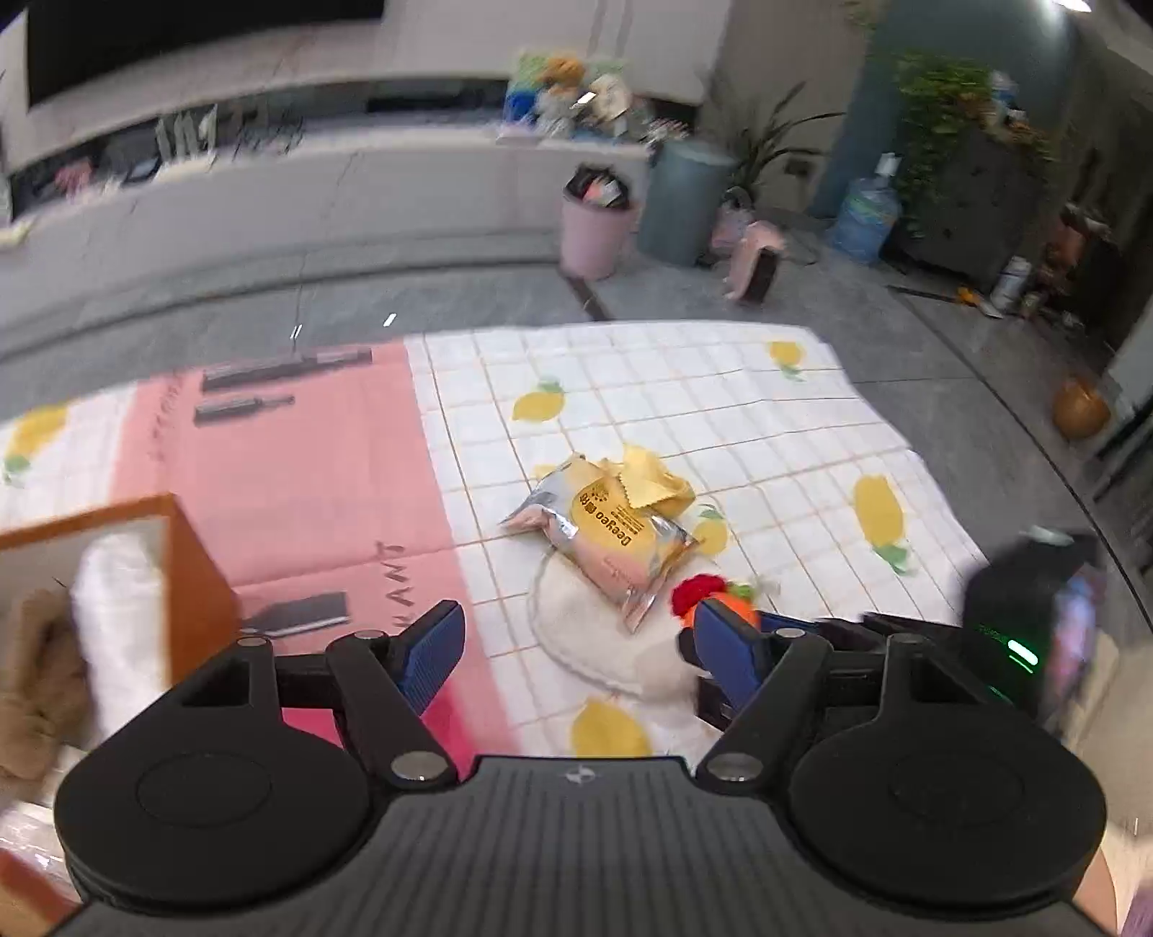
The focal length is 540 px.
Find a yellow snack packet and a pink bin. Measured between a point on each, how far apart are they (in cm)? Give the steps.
Yellow snack packet: pixel (626, 548), depth ≈ 35.5 cm
Pink bin: pixel (594, 232), depth ≈ 130.7 cm
Difference in the image plane ≈ 69.4 cm
Depth difference = 130.7 - 35.5 = 95.2 cm
Total distance = sqrt(difference in the image plane^2 + depth difference^2) = sqrt(69.4^2 + 95.2^2) = 117.8 cm
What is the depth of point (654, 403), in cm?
50.7
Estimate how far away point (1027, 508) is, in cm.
123.6
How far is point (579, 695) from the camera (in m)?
0.318
